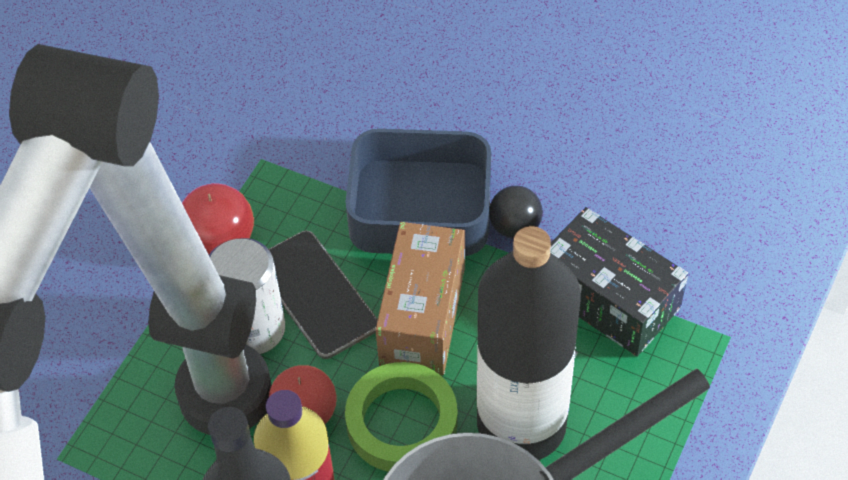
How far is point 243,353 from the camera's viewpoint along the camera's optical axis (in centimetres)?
146.1

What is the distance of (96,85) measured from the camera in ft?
3.297

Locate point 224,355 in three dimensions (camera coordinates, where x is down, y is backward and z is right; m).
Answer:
(0.104, -1.377, -0.180)

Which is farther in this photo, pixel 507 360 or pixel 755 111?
pixel 755 111

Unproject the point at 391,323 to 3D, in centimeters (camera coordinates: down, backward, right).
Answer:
(8.1, -148.1, -3.2)

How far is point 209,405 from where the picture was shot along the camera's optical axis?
147.7 cm

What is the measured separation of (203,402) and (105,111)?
536 mm

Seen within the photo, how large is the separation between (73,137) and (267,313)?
50.8 cm

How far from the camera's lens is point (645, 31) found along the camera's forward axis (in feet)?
5.866

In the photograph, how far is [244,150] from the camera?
170.2 centimetres

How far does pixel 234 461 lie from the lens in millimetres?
1184

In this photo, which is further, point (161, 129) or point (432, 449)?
point (161, 129)

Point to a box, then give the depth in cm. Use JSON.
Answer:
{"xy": [421, 296], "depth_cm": 149.8}

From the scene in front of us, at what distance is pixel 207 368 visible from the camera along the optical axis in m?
1.424

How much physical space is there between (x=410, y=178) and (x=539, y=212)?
0.160 metres

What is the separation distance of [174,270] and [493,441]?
1.120 ft

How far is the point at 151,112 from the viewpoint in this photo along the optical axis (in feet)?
3.468

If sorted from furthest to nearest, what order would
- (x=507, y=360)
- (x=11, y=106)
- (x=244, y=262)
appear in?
(x=244, y=262) > (x=507, y=360) > (x=11, y=106)
